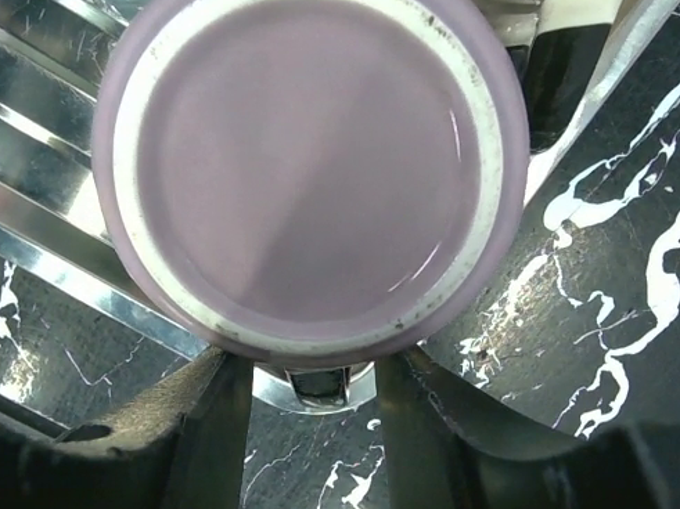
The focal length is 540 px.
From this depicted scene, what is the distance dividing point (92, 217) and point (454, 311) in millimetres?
141

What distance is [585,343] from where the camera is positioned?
202 mm

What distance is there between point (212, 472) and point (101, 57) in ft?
0.470

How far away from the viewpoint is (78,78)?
176mm

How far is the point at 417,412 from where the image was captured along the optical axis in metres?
0.085

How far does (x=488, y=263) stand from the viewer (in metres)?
0.103

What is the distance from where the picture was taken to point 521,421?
81mm

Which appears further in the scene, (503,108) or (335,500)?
(335,500)

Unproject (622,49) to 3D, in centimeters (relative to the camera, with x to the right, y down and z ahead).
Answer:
(8.3, -6.1, 16.3)

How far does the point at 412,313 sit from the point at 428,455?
0.035 metres

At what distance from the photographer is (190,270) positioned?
0.104m

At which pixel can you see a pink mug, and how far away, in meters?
(308, 152), 0.097 meters

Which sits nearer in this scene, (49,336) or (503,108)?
(503,108)

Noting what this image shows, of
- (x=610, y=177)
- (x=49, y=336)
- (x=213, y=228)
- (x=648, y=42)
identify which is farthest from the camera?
(x=49, y=336)

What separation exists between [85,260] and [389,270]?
0.133 meters

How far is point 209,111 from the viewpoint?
0.311ft

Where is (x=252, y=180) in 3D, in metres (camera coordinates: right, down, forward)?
(-0.016, -0.013, 0.099)

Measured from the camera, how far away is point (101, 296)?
191mm
